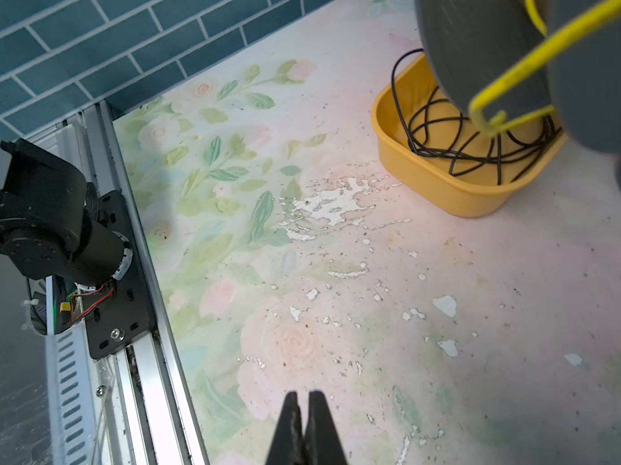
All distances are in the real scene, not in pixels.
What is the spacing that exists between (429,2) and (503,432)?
28.2 centimetres

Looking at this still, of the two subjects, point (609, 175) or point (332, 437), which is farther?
point (609, 175)

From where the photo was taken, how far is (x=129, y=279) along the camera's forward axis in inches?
13.37

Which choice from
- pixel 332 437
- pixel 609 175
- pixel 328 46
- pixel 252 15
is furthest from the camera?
pixel 252 15

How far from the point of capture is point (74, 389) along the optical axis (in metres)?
0.303

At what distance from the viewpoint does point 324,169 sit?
0.377 metres

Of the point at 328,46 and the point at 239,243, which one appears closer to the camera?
the point at 239,243

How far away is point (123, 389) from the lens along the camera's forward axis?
297mm

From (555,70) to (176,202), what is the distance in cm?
38.4

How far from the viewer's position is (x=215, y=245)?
35.3 centimetres

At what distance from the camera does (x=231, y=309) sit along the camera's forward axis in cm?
31.7

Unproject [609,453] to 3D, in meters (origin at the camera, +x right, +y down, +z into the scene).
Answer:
(0.217, 0.151, 0.227)

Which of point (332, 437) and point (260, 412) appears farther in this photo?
point (260, 412)

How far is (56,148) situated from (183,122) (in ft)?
0.704

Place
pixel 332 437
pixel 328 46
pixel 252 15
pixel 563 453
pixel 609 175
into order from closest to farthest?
pixel 332 437 < pixel 563 453 < pixel 609 175 < pixel 328 46 < pixel 252 15

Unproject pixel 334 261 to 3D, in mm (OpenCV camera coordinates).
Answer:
(25, 29, 323)

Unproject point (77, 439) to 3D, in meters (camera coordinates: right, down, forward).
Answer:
(-0.223, 0.184, 0.281)

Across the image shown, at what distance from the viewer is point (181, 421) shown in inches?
11.11

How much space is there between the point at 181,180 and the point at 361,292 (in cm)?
27.6

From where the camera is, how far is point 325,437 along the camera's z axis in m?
0.074

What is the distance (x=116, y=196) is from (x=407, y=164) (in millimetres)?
367

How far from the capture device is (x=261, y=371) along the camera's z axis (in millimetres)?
286

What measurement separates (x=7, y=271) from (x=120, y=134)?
229 millimetres
